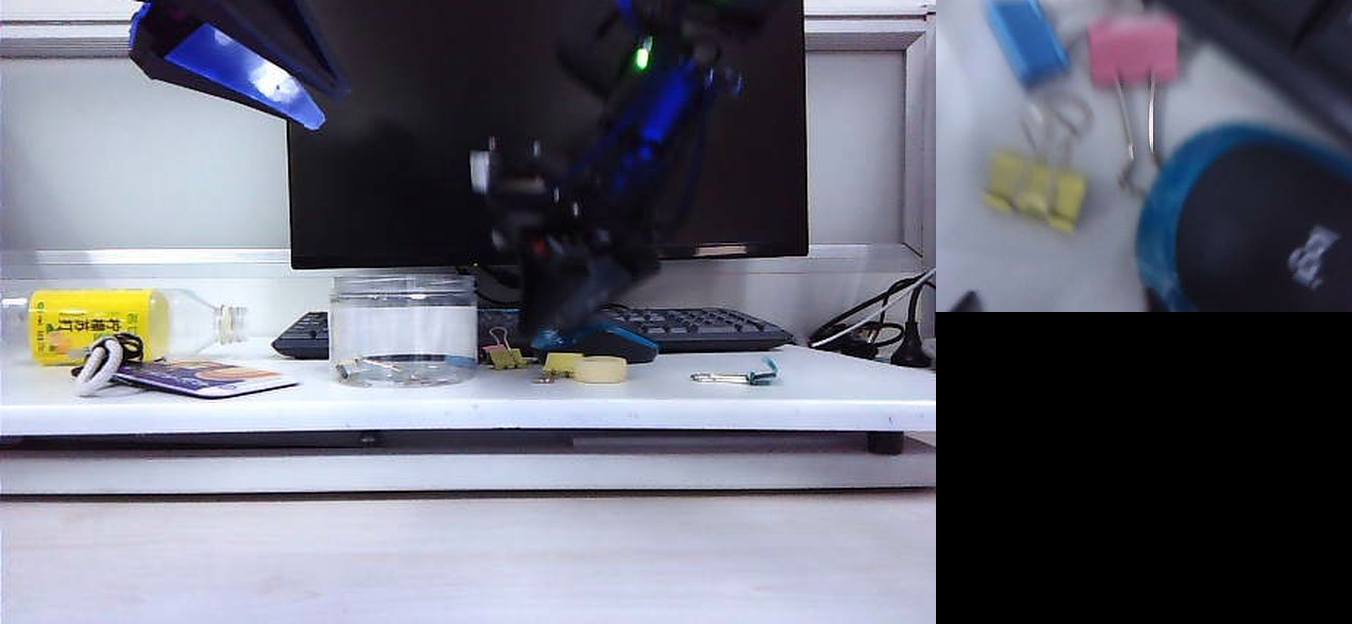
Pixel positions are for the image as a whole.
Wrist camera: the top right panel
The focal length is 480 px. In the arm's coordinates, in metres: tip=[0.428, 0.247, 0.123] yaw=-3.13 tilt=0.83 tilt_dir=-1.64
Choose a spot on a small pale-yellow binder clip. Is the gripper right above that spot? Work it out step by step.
Small pale-yellow binder clip: at (1037, 187)
Spot straight below the gripper: (1066, 281)
Error right in the picture ≈ -0.009 m
Error up in the picture ≈ 0.024 m
Picture right, in the arm's axes = (cos(yaw), sin(yaw)) = (cos(-3.13), sin(-3.13)) = (-1.000, -0.012)
Picture up, in the arm's axes = (-sin(yaw), cos(yaw)) = (0.012, -1.000)
Move = error right * picture right + error up * picture up = -0.009 * (-1.000, -0.012) + 0.024 * (0.012, -1.000) = (0.009, -0.024) m
Target = tip + move = (0.428, 0.247) + (0.009, -0.024) = (0.437, 0.223) m
Distance to move = sqrt(0.009^2 + (-0.024)^2) = 0.026 m
Lined up (within 0.02 m)? 0.026 >= 0.02, so no
